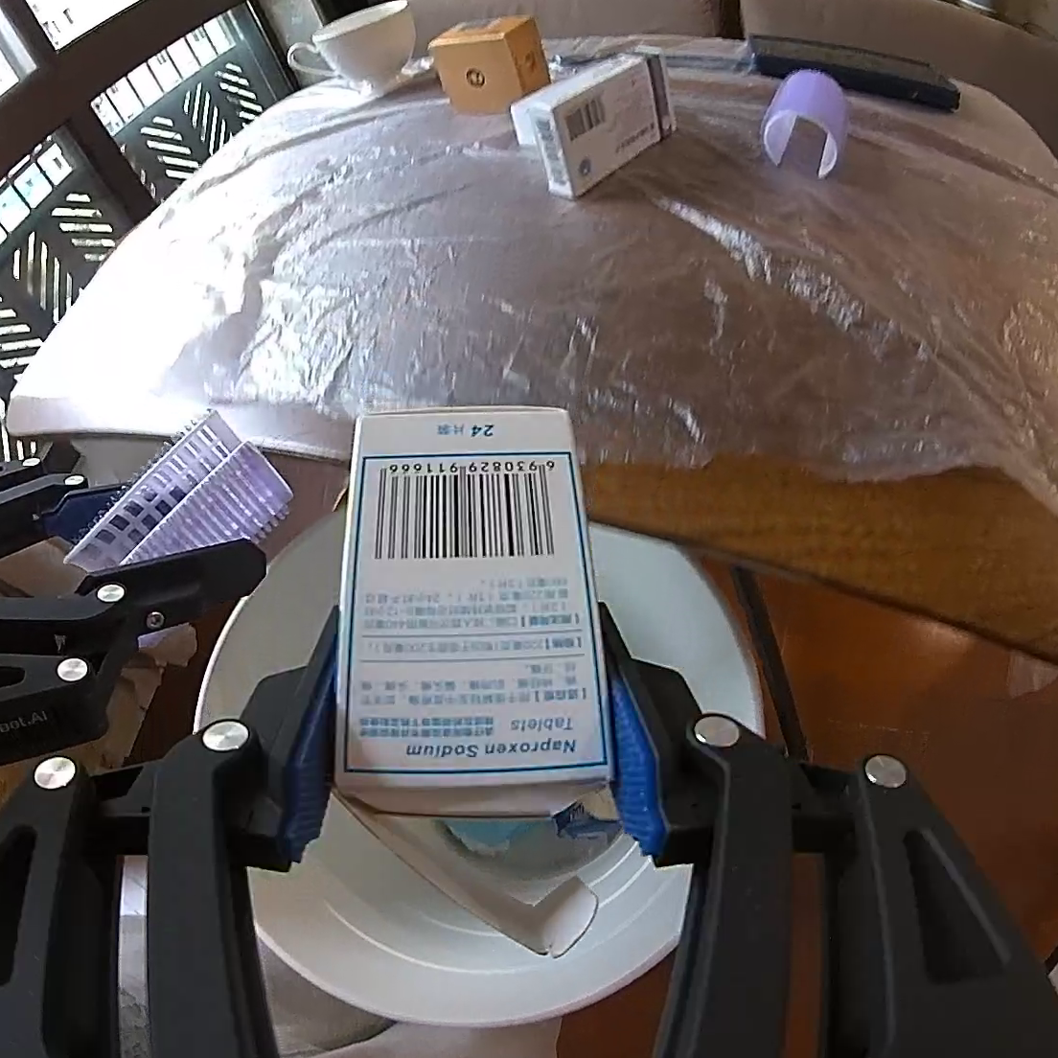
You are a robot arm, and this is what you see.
Q1. How long is the barcode seen at (x=428, y=514) in reality, in cm?
A1. 3.2 centimeters

Q2. which of the lilac hair roller and the tan cardboard box does the camera see from farther away
A2. the tan cardboard box

